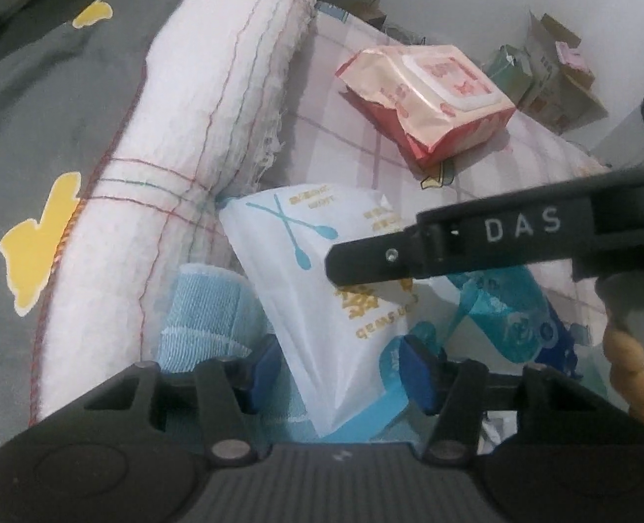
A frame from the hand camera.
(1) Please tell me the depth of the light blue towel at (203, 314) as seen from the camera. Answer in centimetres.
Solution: The light blue towel at (203, 314) sits about 12.4 centimetres away.
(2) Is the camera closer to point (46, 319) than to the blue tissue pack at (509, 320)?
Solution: Yes
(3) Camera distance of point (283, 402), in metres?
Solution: I'd estimate 0.125 metres.
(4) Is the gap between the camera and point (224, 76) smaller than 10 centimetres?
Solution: No
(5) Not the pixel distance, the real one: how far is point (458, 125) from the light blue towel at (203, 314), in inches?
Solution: Straight line: 9.3 inches.
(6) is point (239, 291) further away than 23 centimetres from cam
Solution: No
